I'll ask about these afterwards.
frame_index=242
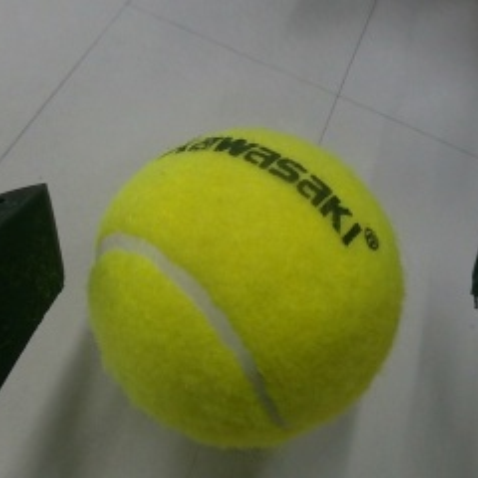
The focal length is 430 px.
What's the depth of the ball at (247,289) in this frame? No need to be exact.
66 mm.

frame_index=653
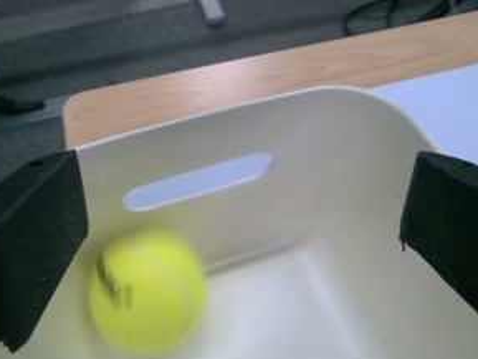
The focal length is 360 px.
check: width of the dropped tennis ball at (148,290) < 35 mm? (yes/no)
No.

